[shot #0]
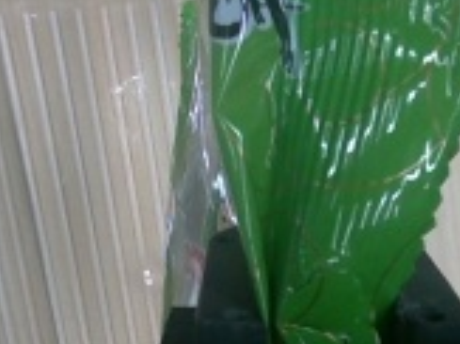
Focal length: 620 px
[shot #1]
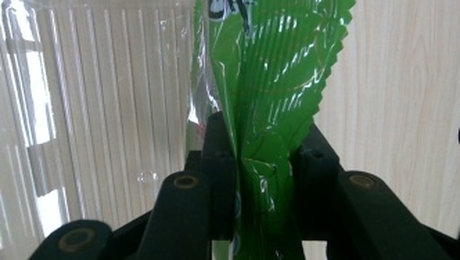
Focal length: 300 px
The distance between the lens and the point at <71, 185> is 20.9cm.
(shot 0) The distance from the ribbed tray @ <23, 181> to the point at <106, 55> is 6.4cm.
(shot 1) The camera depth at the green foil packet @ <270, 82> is 7.0cm.
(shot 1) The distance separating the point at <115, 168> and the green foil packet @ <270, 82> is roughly 17.4cm.
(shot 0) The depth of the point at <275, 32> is 7.5cm.
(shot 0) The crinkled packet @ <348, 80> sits 7.4cm from the camera.
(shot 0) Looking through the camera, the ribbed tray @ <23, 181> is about 26.3cm away.
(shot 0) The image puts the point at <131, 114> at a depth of 27.0cm.
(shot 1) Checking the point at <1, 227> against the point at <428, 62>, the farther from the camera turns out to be the point at <428, 62>.
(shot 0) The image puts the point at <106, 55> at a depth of 26.7cm.
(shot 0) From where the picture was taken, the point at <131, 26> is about 26.8cm away.
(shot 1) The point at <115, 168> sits 21.4cm from the camera.
